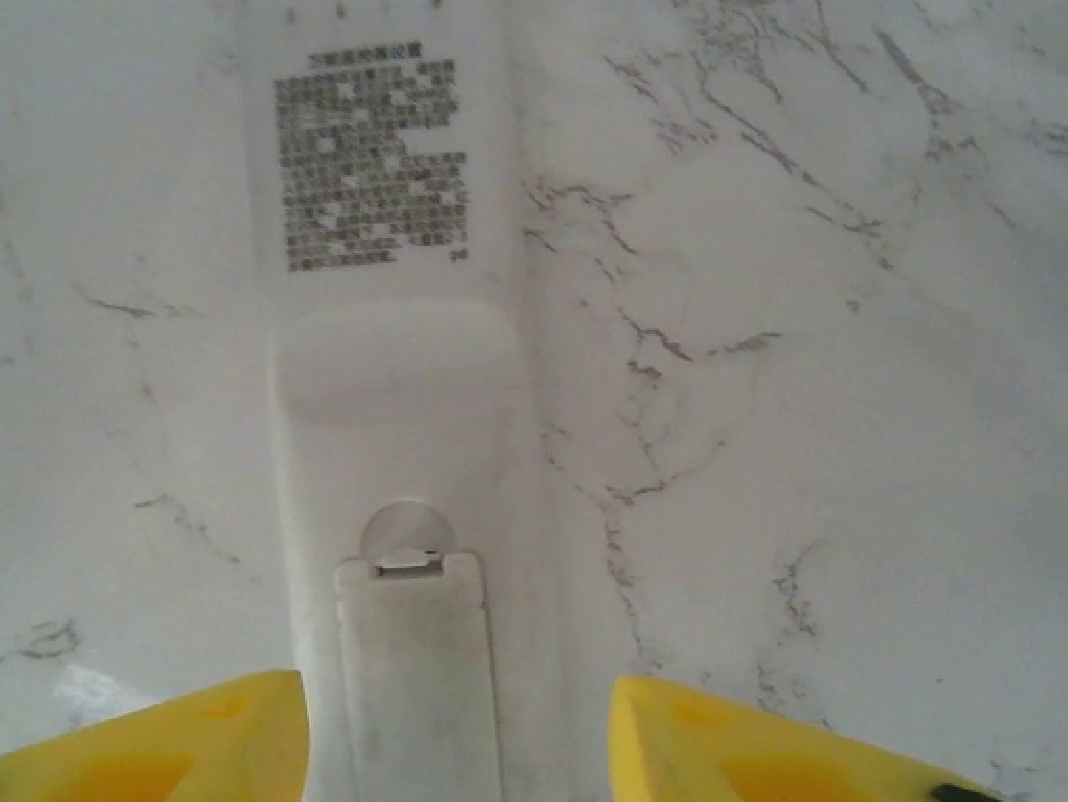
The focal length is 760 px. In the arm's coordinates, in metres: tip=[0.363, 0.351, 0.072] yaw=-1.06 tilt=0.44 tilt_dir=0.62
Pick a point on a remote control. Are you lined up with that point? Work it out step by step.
Remote control: pixel (388, 336)
Where the gripper would land: (470, 631)
Gap right in the picture ~ -0.015 m
Gap up in the picture ~ 0.052 m
Picture right, in the arm's axes = (cos(yaw), sin(yaw)) = (cos(-1.06), sin(-1.06)) = (0.489, -0.872)
Picture up, in the arm's axes = (-sin(yaw), cos(yaw)) = (0.872, 0.489)
Move = gap right * picture right + gap up * picture up = -0.015 * (0.489, -0.872) + 0.052 * (0.872, 0.489) = (0.038, 0.039) m
New position = tip + move = (0.363, 0.351) + (0.038, 0.039) = (0.401, 0.390) m
Length of the move = sqrt(0.038**2 + 0.039**2) = 0.054 m
Lined up (within 0.02 m)? 0.054 >= 0.02, so no
